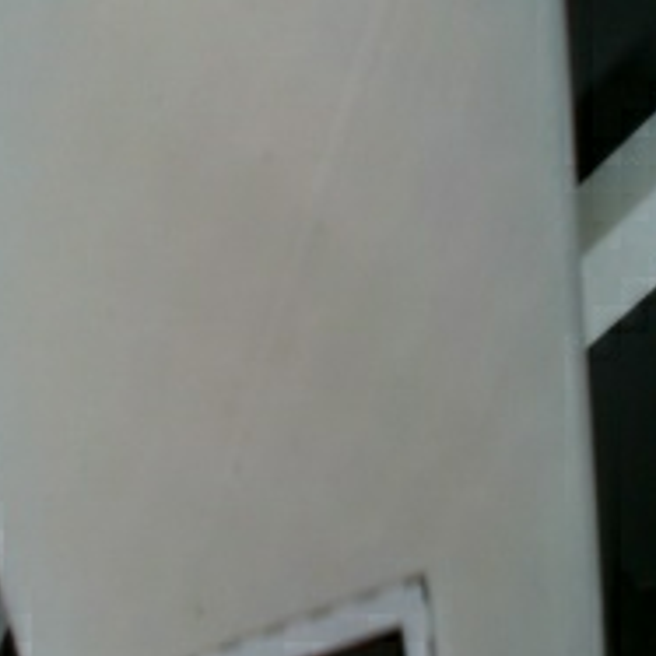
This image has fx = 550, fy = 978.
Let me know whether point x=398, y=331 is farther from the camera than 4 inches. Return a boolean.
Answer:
False
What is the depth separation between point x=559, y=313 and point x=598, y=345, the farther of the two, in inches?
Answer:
Approximately 8 inches.
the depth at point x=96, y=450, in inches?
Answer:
Approximately 2 inches.
